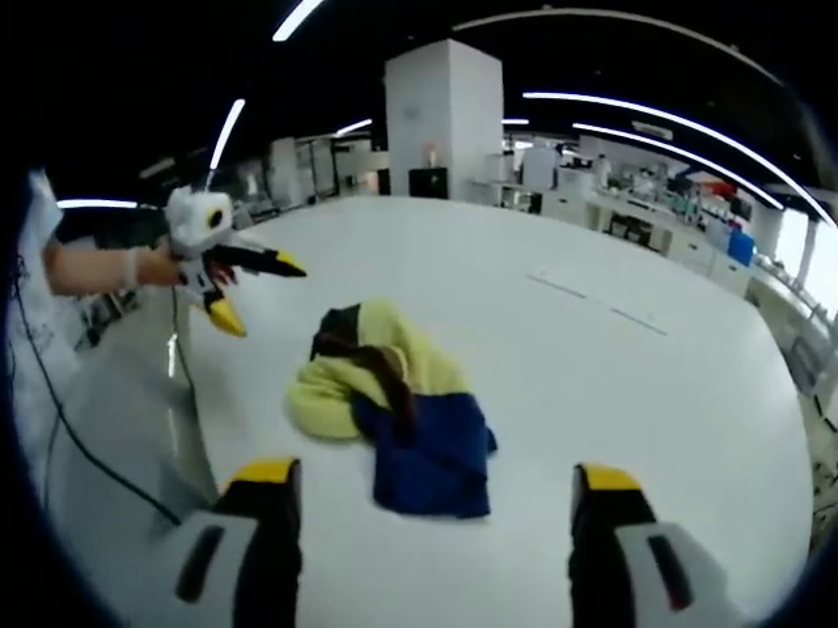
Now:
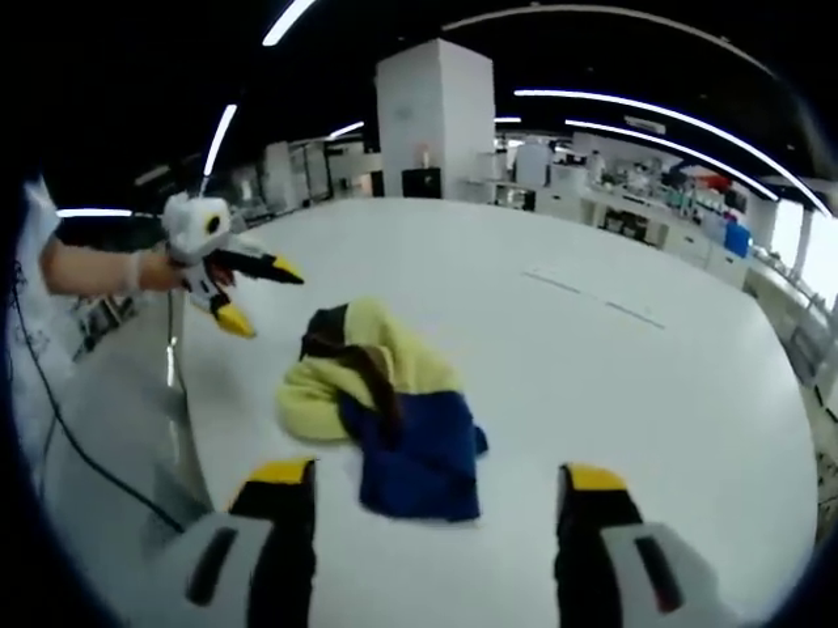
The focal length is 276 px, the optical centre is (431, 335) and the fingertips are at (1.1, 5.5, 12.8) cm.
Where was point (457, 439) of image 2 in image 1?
[469, 439]
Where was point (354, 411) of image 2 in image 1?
[367, 410]
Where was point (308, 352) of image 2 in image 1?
[320, 351]
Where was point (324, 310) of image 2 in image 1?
[336, 310]
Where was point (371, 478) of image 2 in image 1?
[384, 475]
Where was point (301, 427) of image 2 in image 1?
[314, 425]
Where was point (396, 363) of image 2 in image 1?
[409, 363]
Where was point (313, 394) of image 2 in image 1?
[326, 393]
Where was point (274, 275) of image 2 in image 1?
[277, 269]
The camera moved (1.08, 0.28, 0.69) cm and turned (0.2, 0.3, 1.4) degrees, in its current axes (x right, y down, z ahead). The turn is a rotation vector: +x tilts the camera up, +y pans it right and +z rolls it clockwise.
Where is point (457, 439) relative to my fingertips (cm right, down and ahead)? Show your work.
In image 1: (469, 439)
Lens distortion: too large to triangulate
Depth by eye: about 18.5 cm
Right of the camera: about 1.8 cm
Down from the camera: about 7.3 cm
Offset = (right, down, depth) - fingertips = (1.8, 7.3, 18.5) - (1.1, 5.5, 12.8) = (0.7, 1.8, 5.7) cm
Between the fingers? no
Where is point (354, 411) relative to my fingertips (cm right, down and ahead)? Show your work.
In image 1: (367, 410)
Lens distortion: too large to triangulate
Depth by eye: about 22.5 cm
Right of the camera: about -6.7 cm
Down from the camera: about 6.5 cm
Offset = (right, down, depth) - fingertips = (-6.7, 6.5, 22.5) - (1.1, 5.5, 12.8) = (-7.8, 1.0, 9.7) cm
Between the fingers? no
